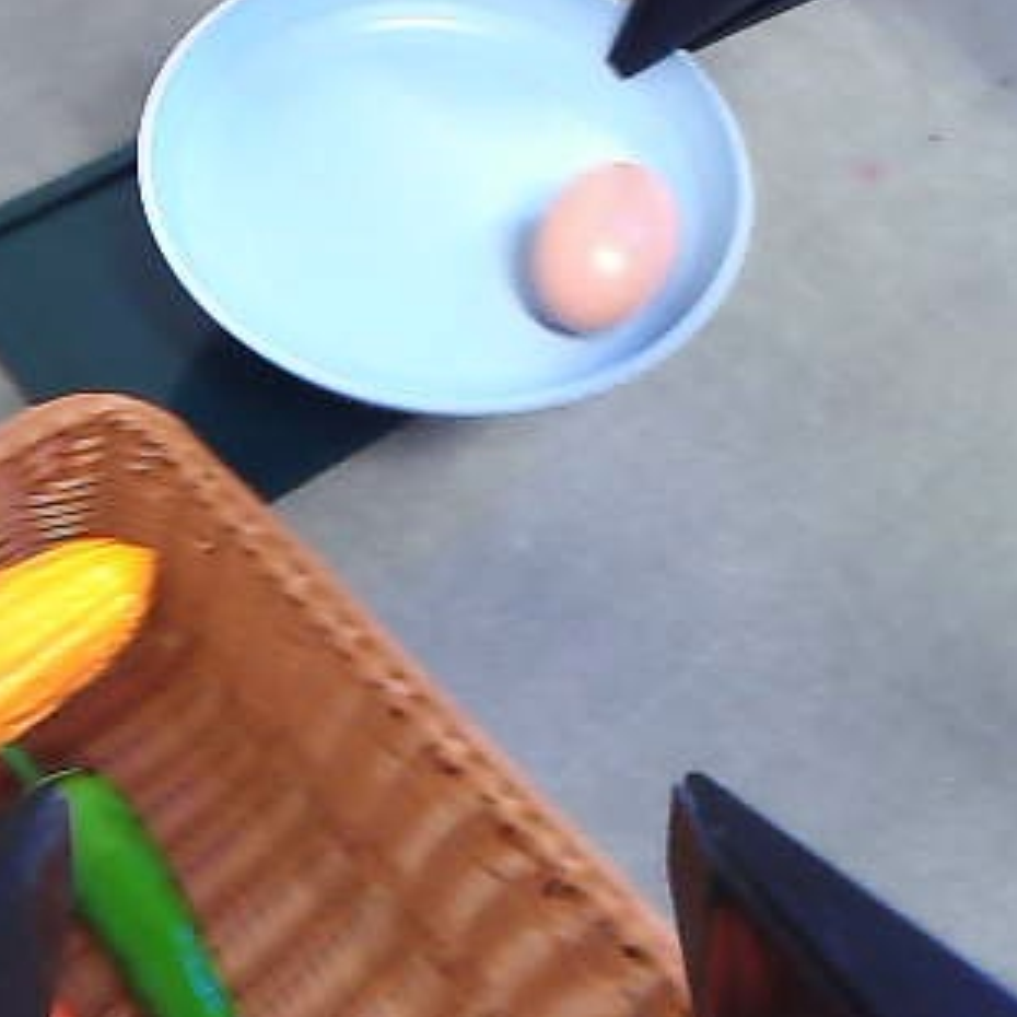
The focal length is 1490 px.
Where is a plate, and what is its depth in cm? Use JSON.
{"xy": [362, 132], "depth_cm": 58.8}
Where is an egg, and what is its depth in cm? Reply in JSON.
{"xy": [601, 250], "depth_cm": 53.4}
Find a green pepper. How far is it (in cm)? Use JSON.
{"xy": [129, 897], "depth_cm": 40.4}
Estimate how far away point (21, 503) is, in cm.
46.9
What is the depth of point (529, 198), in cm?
57.6
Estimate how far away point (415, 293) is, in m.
0.555
